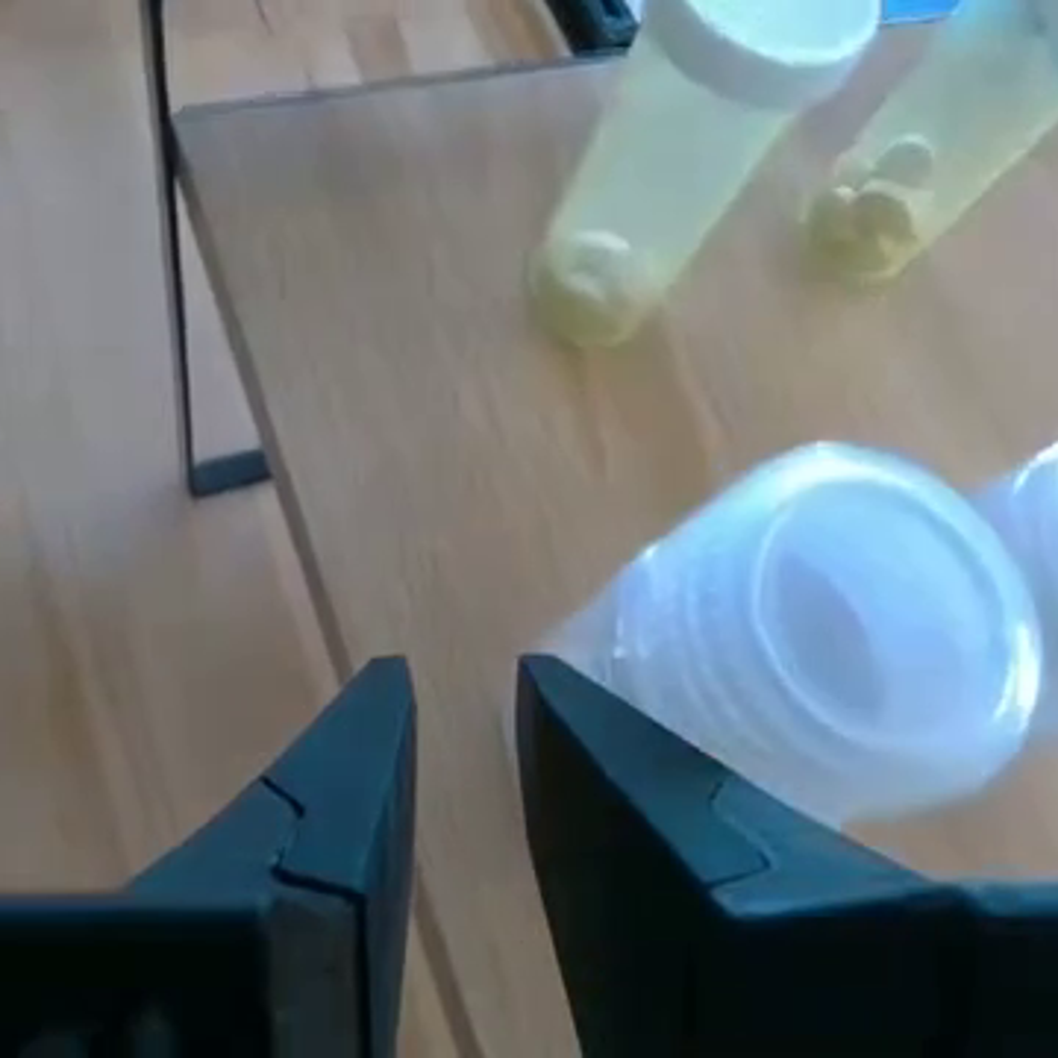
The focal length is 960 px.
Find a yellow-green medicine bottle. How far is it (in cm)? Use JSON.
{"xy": [733, 60], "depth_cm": 10.9}
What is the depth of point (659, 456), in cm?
15.5
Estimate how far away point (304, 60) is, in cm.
37.0
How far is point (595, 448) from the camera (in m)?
0.15
